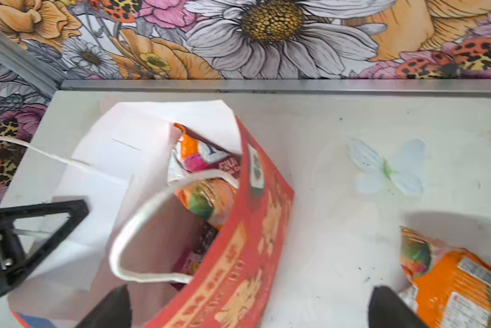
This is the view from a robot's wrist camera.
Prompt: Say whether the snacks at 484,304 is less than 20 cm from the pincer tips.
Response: no

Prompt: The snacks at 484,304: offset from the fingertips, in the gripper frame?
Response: 22.3 cm right; 18.0 cm down; 12.4 cm forward

